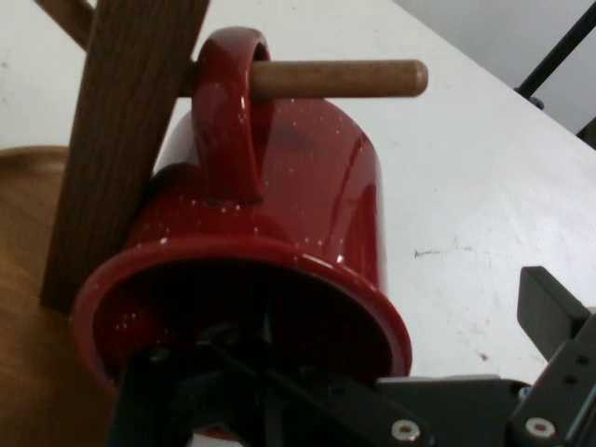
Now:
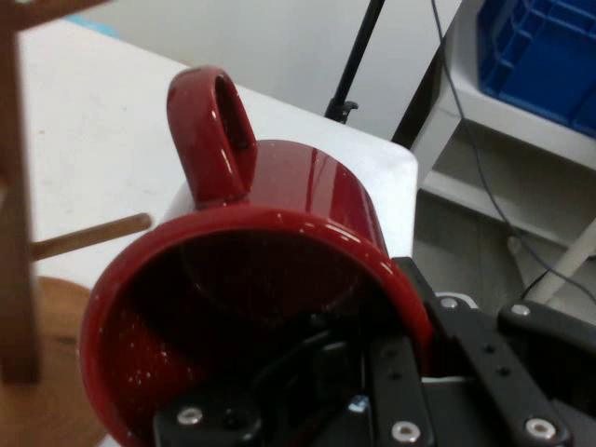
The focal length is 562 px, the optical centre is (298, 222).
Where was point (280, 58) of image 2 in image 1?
[446, 37]
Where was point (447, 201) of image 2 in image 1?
hidden
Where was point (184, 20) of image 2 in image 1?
out of view
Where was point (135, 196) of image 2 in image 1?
hidden
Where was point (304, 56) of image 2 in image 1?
[474, 42]
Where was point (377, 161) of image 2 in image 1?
[583, 172]
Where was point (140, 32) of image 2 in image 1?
out of view
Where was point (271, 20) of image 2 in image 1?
out of view
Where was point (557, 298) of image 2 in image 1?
out of view
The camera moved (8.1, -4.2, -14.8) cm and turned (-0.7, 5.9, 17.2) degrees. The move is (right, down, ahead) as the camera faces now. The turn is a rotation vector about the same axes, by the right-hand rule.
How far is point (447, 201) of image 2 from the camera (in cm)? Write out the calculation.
In image 1: hidden, so can't triangulate
Depth ~ 155.0 cm
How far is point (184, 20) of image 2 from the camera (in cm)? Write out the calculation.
In image 1: out of view, so can't triangulate
Depth ~ 106.6 cm
